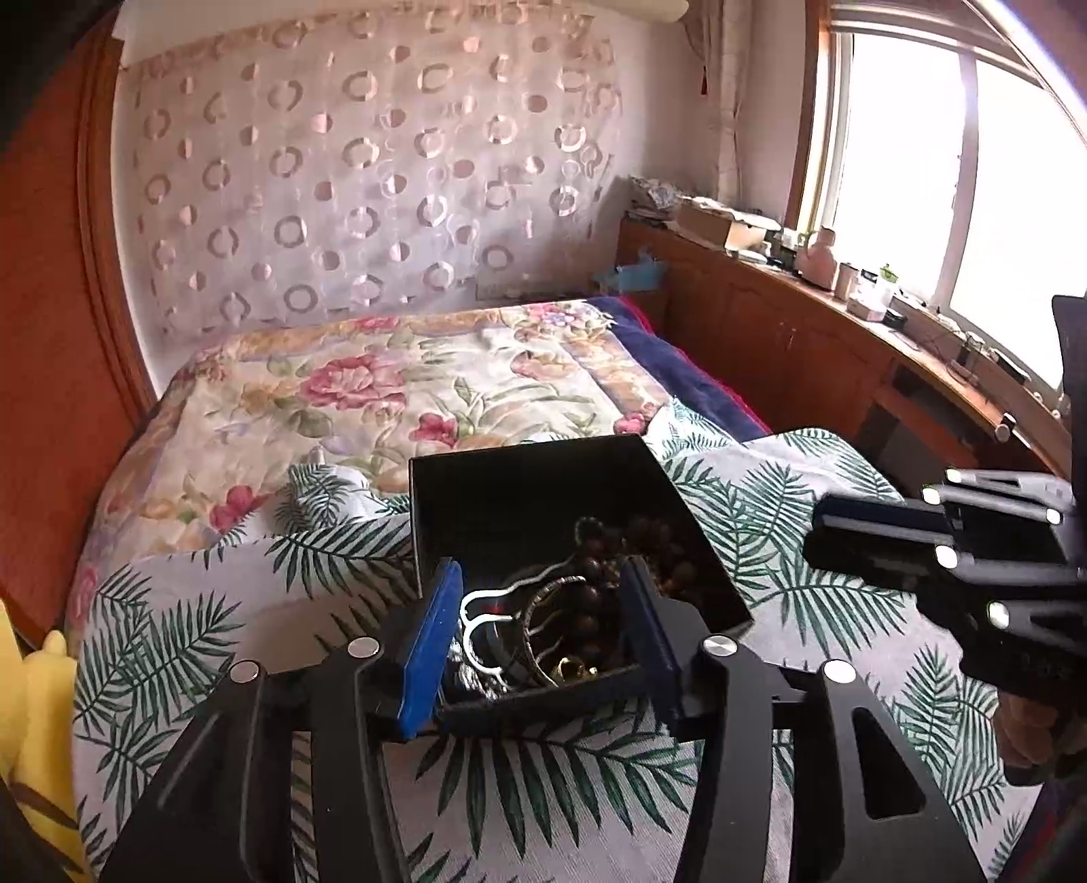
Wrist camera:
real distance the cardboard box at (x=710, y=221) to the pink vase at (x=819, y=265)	48.5 centimeters
